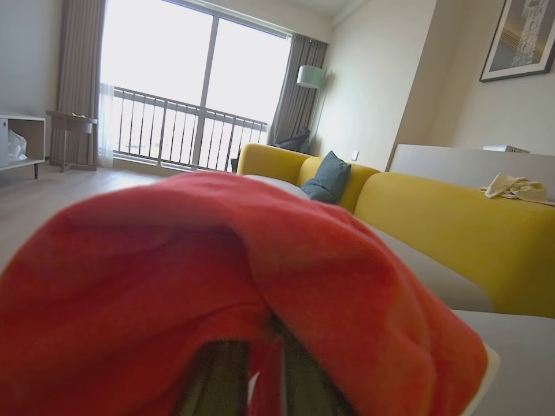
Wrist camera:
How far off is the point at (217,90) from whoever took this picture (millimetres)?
3575 millimetres
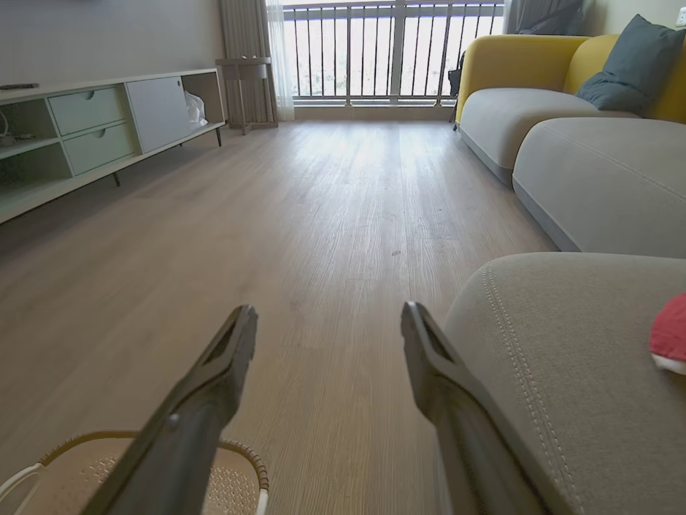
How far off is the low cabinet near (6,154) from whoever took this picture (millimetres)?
1089 millimetres
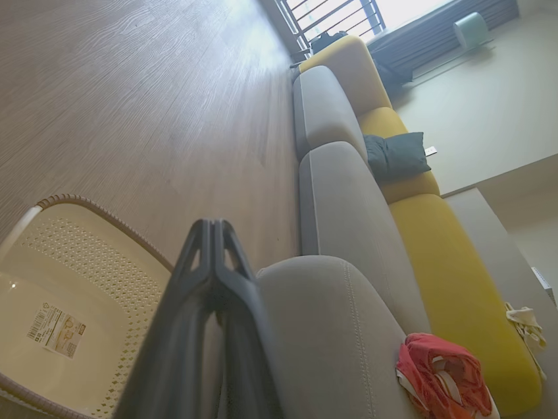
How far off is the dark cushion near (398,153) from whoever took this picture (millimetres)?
2186 millimetres
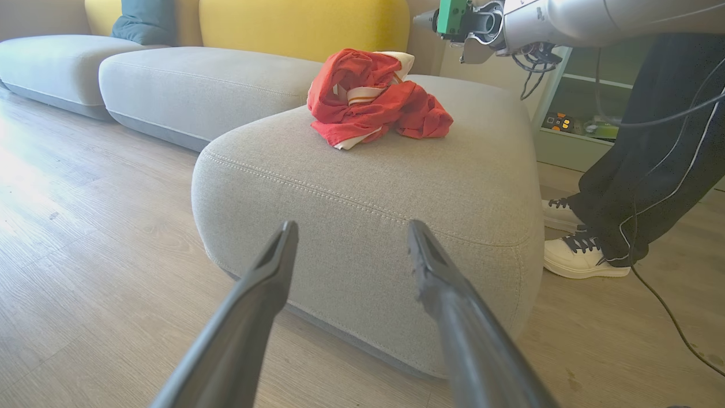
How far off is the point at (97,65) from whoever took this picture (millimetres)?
1202 millimetres
